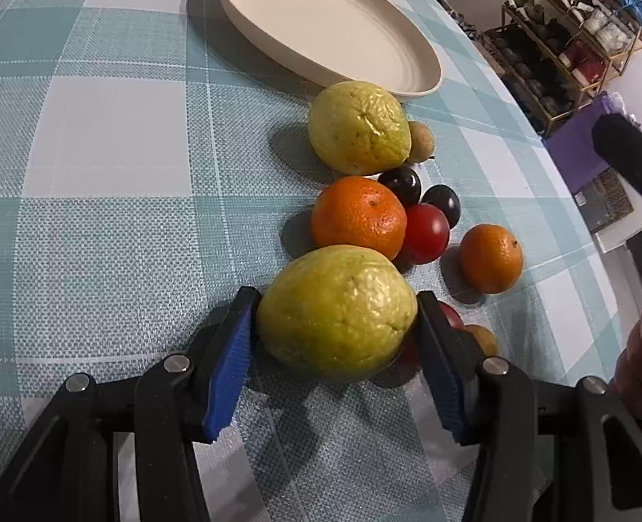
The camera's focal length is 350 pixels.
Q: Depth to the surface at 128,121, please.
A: 13.4cm
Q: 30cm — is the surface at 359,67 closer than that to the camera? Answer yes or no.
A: Yes
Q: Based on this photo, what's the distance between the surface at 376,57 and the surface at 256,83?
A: 12.7cm
